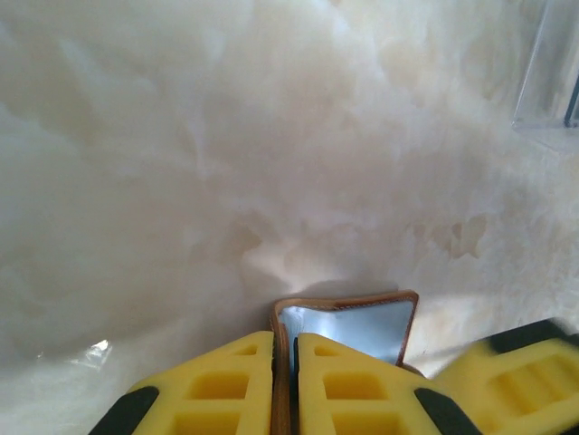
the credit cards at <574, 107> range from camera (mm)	171
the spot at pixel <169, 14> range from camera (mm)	83
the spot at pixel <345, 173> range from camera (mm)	131
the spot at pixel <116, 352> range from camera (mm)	97
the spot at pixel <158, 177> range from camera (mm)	92
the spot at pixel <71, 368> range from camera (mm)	91
